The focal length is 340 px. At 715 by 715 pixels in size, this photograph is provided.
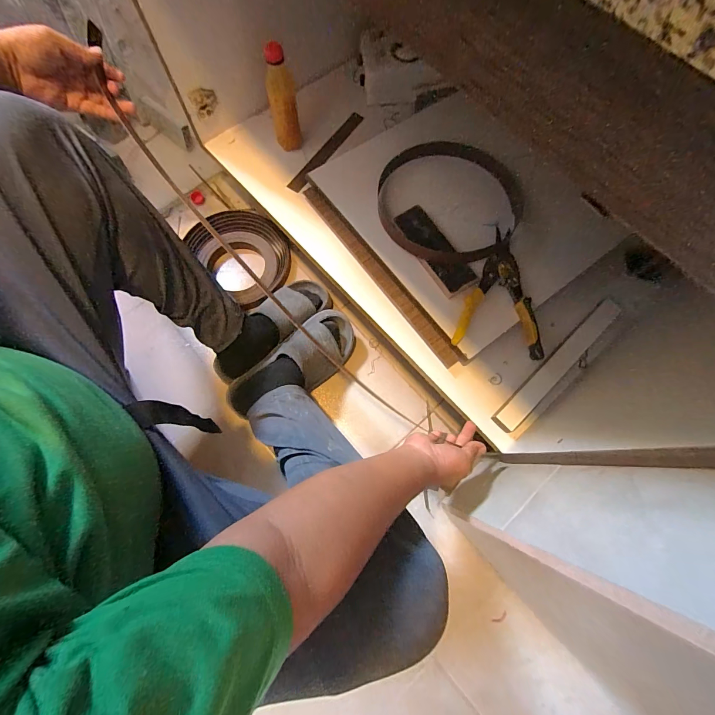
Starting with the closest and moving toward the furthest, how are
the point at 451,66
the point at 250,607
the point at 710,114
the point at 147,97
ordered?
the point at 250,607, the point at 710,114, the point at 451,66, the point at 147,97

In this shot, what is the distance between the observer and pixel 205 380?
0.727m

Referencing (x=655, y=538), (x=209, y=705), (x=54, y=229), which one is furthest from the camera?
(x=54, y=229)

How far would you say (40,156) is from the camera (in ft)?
1.149

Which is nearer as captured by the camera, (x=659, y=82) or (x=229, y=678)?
(x=229, y=678)

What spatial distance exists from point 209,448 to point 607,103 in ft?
3.123

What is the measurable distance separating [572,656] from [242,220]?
105.6cm

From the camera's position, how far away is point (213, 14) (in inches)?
25.33

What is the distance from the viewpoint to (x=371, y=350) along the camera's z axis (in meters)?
0.740

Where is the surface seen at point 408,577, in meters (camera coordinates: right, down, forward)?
(0.053, 0.229, 0.350)

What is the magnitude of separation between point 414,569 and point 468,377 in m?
0.327

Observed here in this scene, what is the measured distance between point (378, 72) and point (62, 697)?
0.936 m

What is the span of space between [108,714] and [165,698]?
21 mm

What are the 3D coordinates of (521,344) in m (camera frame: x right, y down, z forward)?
(0.279, -0.021, 0.575)

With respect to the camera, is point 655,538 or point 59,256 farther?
point 59,256

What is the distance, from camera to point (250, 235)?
30.78 inches

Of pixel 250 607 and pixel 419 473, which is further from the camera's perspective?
pixel 419 473

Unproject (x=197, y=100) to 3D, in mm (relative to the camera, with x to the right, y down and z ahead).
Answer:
(-307, -492, 647)

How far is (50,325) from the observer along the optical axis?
349 mm

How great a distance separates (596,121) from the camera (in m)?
0.590

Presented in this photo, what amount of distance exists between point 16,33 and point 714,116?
941mm

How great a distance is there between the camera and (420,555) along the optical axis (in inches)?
14.55

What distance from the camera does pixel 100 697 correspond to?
0.135 m
